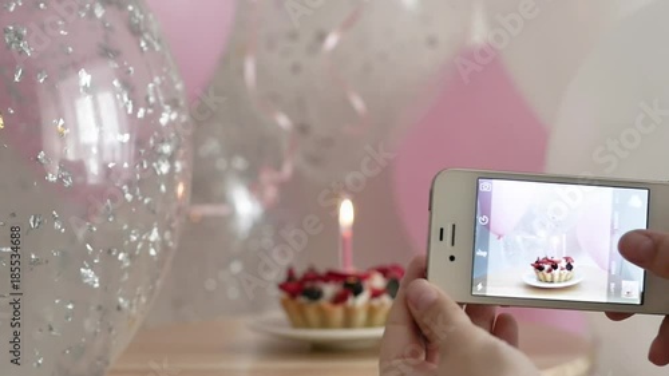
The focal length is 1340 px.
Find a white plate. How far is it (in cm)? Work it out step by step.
Pixel: (316, 335)
Edges: (249, 324), (377, 341)
Size in pixels = sqrt((377 - 249)**2 + (341 - 324)**2) = 129 px
Physical size ~ 13.5 cm
Distance = focal length * physical size / size in pixels = 1340 * 13.5 / 129 = 140.2 cm
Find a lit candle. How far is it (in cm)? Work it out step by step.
Pixel: (345, 233)
Edges: (347, 198), (347, 269)
Size in pixels = 269 - 198 = 71 px
Physical size ~ 7.8 cm
Distance = focal length * physical size / size in pixels = 1340 * 7.8 / 71 = 147.2 cm
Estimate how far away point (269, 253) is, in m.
1.882
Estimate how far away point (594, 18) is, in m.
1.694
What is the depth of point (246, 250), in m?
1.849
